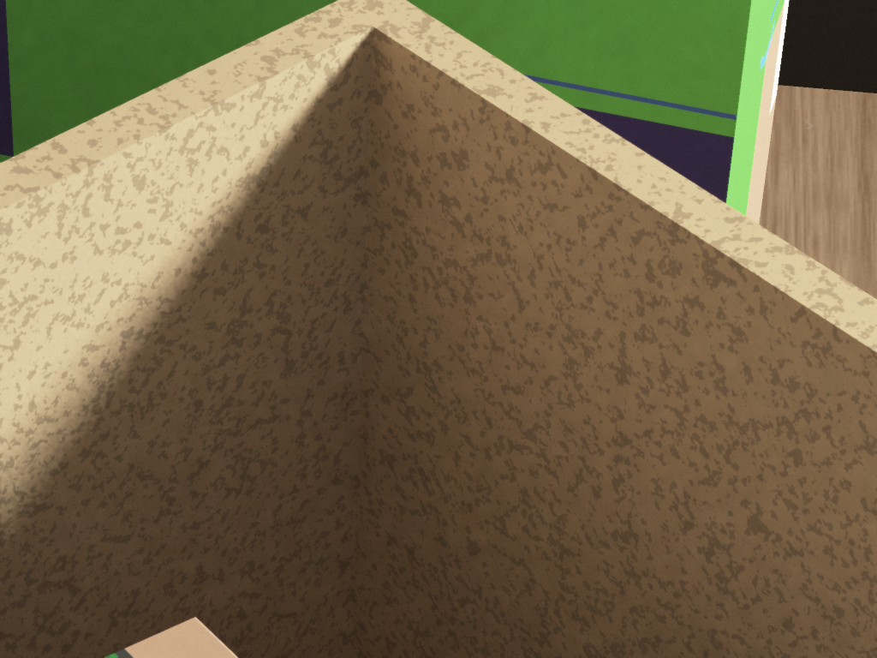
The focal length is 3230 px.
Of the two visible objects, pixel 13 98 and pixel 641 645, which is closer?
pixel 641 645

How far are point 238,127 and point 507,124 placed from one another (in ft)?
0.14

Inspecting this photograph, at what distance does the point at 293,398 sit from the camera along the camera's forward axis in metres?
0.56

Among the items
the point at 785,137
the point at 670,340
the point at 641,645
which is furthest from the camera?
the point at 785,137

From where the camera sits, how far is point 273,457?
561 millimetres

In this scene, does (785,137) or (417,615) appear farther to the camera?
(785,137)

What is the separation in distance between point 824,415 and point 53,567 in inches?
5.31

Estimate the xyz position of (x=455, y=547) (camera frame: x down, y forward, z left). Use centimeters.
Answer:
(3.8, 56.8, -0.3)

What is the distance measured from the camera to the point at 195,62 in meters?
0.60

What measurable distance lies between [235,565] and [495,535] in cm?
4.8

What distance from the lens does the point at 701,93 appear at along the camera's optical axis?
57.8cm

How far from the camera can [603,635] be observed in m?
0.55

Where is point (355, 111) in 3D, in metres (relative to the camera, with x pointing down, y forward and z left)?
(-0.035, 0.528, 0.014)

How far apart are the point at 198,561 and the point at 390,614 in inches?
1.91

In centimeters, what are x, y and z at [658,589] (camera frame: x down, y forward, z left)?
(4.2, 52.7, -3.6)

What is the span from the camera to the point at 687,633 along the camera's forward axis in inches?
20.72

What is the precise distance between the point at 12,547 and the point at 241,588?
6.3cm

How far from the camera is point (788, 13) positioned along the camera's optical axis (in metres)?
1.02

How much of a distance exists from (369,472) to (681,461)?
87mm

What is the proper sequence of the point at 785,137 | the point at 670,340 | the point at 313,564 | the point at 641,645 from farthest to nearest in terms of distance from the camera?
1. the point at 785,137
2. the point at 313,564
3. the point at 641,645
4. the point at 670,340

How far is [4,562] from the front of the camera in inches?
20.55

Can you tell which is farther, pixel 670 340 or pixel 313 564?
pixel 313 564

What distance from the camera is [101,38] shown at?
0.61m
